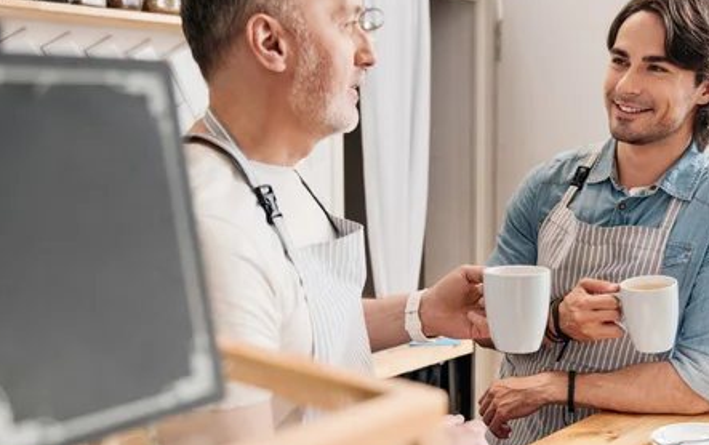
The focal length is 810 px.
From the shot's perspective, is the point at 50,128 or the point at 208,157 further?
the point at 208,157

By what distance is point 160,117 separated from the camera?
0.34 metres

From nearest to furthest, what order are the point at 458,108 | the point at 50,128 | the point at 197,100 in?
the point at 50,128 → the point at 197,100 → the point at 458,108

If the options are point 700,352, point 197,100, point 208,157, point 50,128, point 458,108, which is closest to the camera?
point 50,128

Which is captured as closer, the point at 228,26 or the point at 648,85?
the point at 228,26

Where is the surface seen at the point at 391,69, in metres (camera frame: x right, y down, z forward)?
(0.15, -0.63, 3.32)

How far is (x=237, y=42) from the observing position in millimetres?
1106

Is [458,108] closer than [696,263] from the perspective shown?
No

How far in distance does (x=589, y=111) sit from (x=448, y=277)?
2.47 meters

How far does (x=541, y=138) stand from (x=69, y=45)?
2316 mm

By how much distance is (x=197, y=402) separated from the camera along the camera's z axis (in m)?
0.34

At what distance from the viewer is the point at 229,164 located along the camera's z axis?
1030 mm

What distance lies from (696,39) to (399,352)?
1.56 metres

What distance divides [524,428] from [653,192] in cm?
57

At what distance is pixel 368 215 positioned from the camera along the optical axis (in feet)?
10.8

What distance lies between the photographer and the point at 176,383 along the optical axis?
1.11ft

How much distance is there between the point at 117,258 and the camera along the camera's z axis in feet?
1.09

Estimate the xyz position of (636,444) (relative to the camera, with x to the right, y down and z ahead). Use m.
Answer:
(0.46, 0.36, 1.31)

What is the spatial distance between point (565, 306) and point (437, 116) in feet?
9.22

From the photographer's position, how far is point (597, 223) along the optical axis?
5.70 feet

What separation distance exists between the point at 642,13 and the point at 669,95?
0.66ft

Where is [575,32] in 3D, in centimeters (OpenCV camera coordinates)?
(101, -87, 365)

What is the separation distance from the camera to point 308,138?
1.18 m
